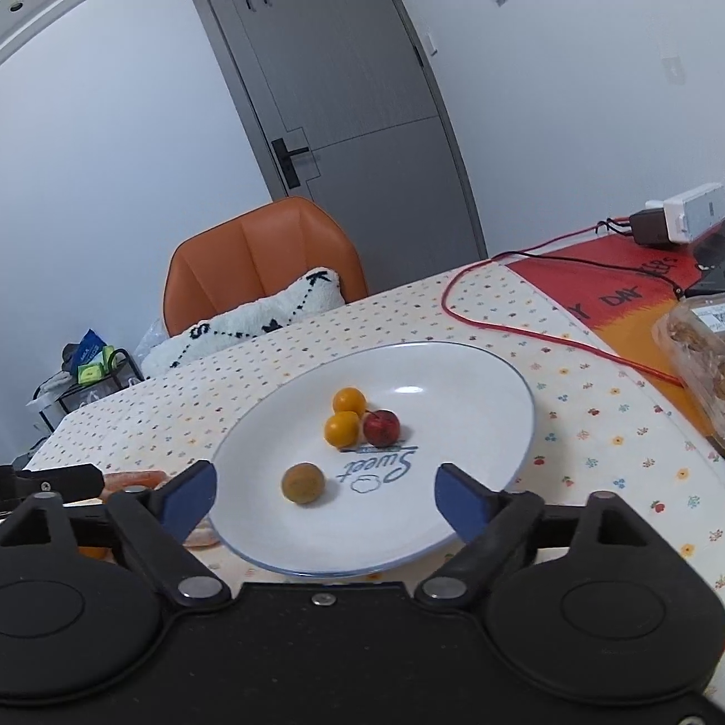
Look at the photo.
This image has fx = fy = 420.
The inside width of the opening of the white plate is 19 cm.
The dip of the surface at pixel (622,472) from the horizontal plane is 0°.
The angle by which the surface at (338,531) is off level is 1°.
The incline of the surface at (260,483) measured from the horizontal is 38°.
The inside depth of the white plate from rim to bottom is 3 cm.
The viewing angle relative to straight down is 64°.
